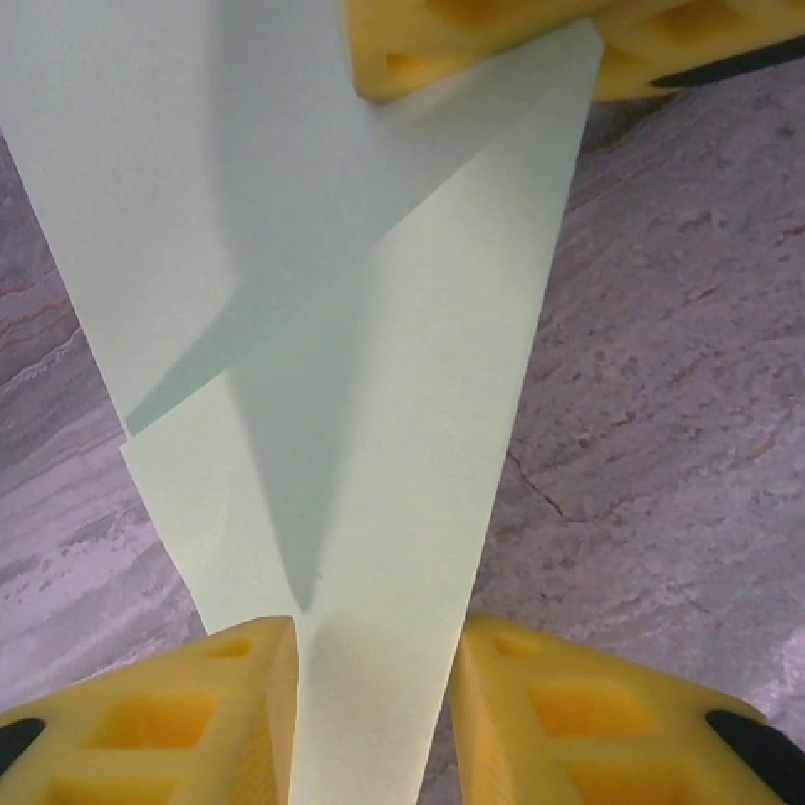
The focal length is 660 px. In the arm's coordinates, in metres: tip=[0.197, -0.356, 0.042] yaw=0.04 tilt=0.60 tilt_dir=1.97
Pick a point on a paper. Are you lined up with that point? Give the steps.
Paper: pixel (304, 269)
Where the gripper would land if it went straight down: (378, 639)
Gap right in the picture ~ -0.014 m
Gap up in the picture ~ 0.060 m
Picture right, in the arm's axes = (cos(yaw), sin(yaw)) = (cos(0.04), sin(0.04)) = (0.999, 0.040)
Picture up, in the arm's axes = (-sin(yaw), cos(yaw)) = (-0.040, 0.999)
Move = gap right * picture right + gap up * picture up = -0.014 * (0.999, 0.040) + 0.060 * (-0.040, 0.999) = (-0.016, 0.059) m
Target = tip + move = (0.197, -0.356) + (-0.016, 0.059) = (0.181, -0.297) m
Distance to move = sqrt((-0.016)**2 + 0.059**2) = 0.061 m
Lined up (within 0.02 m)? 0.061 >= 0.02, so no
